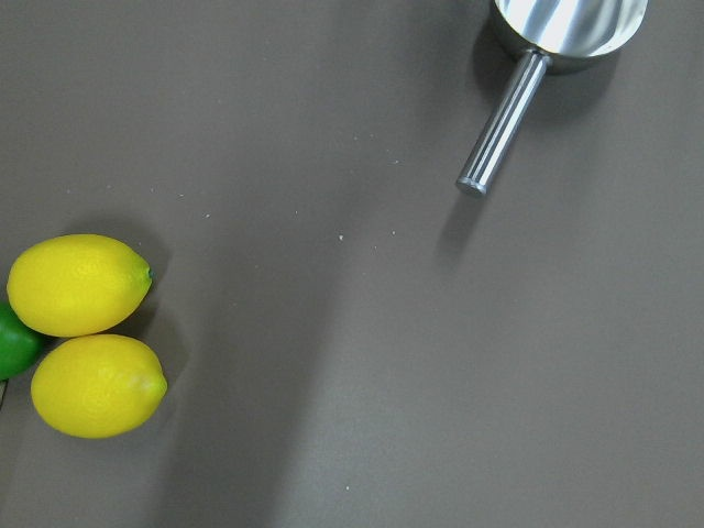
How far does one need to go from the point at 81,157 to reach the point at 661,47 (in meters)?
0.418

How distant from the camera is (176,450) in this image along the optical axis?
1.204ft

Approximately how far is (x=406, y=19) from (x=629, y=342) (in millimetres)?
273

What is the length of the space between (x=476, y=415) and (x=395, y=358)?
0.224 feet

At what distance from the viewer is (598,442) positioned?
347 mm

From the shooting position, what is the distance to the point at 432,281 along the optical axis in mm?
356

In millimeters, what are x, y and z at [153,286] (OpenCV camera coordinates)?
(-145, 18, 370)

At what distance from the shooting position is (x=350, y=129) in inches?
14.23

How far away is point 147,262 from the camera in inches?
14.57

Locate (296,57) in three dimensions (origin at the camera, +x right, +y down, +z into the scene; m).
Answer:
(-0.041, -0.147, 0.365)

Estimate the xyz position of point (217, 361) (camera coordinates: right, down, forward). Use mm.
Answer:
(-98, 71, 366)

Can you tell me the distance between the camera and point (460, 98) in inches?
14.03

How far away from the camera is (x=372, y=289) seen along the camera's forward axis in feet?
1.178

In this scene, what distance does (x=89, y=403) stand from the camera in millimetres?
307

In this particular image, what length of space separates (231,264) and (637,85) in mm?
309

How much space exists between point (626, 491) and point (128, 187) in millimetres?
410

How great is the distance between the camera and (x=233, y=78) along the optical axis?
1.206ft

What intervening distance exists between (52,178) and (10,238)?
5.5cm
